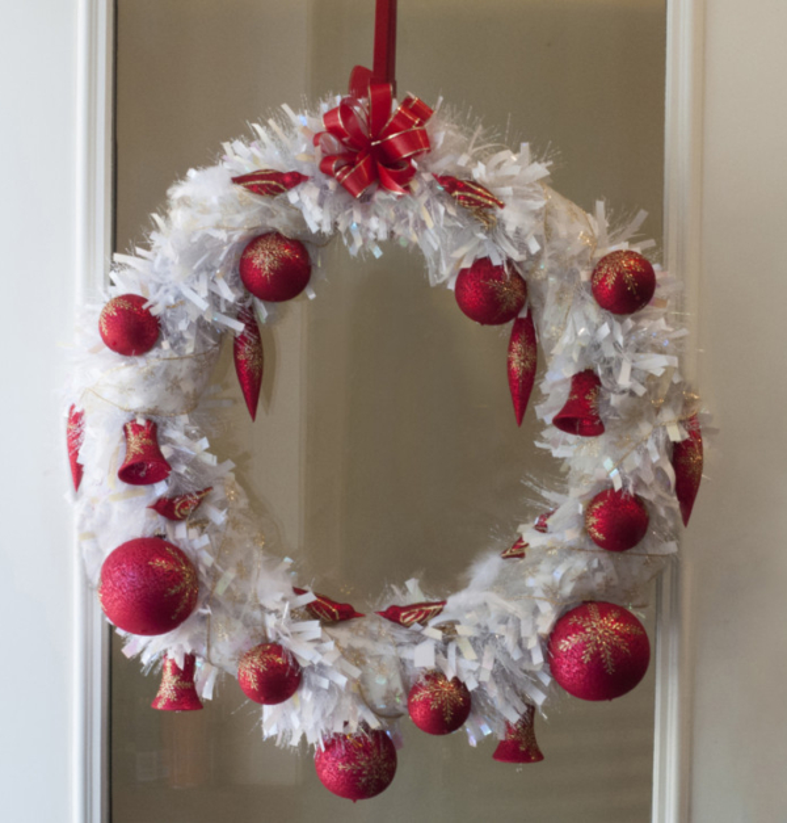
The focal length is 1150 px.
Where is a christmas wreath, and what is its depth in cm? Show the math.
Pixel: (198, 500)
Edges: (356, 75), (387, 784)
Apparent size = √((387 − 356)² + (784 − 75)²) = 710 px
True size ≈ 56.6 cm
Depth = focal length × true size ÷ apparent size = 1150 × 56.6 ÷ 710 = 91.7 cm
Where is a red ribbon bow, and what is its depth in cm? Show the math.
Pixel: (373, 139)
Edges: (324, 173), (423, 101)
Apparent size = √((423 − 324)² + (173 − 101)²) = 122 px
True size ≈ 9.5 cm
Depth = focal length × true size ÷ apparent size = 1150 × 9.5 ÷ 122 = 89.5 cm
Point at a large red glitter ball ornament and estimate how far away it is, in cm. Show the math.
Pixel: (598, 651)
Edges: (550, 656), (649, 645)
Apparent size = √((649 − 550)² + (656 − 645)²) = 100 px
True size ≈ 7.7 cm
Depth = focal length × true size ÷ apparent size = 1150 × 7.7 ÷ 100 = 88.5 cm
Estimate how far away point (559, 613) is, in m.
0.919
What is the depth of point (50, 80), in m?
1.048
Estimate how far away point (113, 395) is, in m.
0.931
